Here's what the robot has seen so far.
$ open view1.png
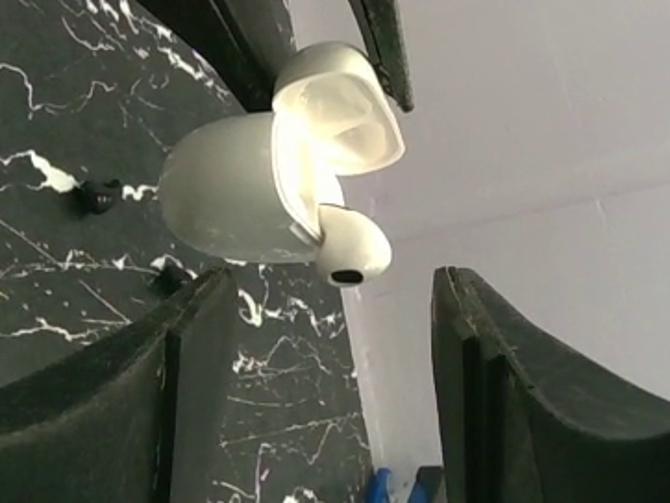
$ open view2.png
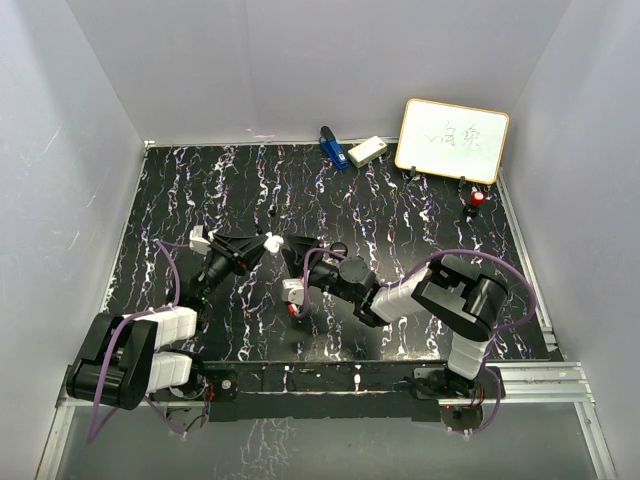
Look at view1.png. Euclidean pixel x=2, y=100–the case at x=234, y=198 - 8 inches
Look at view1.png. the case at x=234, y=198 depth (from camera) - 5 inches
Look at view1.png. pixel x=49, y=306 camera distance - 12 inches
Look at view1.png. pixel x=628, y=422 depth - 3 inches
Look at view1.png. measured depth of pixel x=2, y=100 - 12 inches
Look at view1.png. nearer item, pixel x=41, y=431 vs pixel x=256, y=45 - pixel x=41, y=431
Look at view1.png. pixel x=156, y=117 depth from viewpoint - 16 inches
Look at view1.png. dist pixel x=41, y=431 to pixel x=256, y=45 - 4 inches
